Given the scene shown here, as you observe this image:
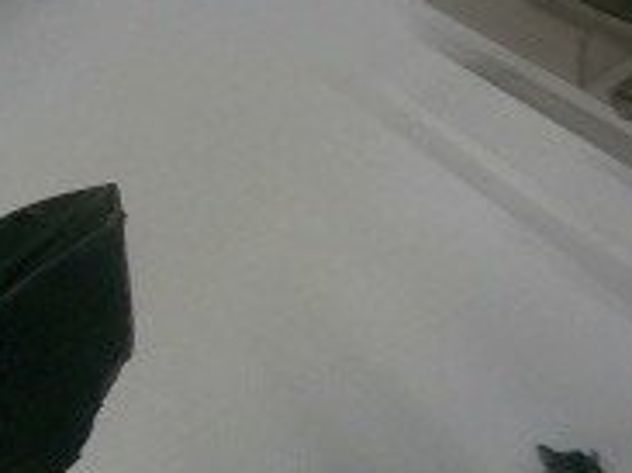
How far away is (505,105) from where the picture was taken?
253 millimetres

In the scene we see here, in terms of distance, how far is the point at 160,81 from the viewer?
0.303 metres

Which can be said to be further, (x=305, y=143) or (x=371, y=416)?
(x=305, y=143)

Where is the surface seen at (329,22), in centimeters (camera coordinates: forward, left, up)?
(30.8, -0.6, 8.9)

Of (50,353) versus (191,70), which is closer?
(50,353)

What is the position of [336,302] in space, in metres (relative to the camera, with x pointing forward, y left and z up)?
(0.213, -0.006, -0.018)

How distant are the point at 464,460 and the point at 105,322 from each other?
4.52 inches

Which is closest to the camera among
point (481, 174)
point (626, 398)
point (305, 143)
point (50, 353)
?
point (50, 353)

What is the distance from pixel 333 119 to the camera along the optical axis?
26.6 centimetres

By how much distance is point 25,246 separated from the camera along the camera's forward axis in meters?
0.076

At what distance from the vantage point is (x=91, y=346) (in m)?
0.083

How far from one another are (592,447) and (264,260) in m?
0.107

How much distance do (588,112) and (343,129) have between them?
0.084 m

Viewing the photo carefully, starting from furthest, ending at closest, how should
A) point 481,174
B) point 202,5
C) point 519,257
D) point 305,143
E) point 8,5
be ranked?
point 8,5 > point 202,5 > point 305,143 > point 481,174 > point 519,257

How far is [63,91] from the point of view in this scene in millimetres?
311

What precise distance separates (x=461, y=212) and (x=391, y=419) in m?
0.069

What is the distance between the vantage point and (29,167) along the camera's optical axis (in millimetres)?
282

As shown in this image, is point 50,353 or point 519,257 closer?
point 50,353

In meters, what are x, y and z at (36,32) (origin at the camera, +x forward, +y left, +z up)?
(0.348, 0.124, 0.092)

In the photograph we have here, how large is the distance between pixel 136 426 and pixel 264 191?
8.3cm

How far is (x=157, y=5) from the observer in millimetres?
344

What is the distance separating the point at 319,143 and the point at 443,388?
0.104m

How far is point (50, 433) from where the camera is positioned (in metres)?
0.077
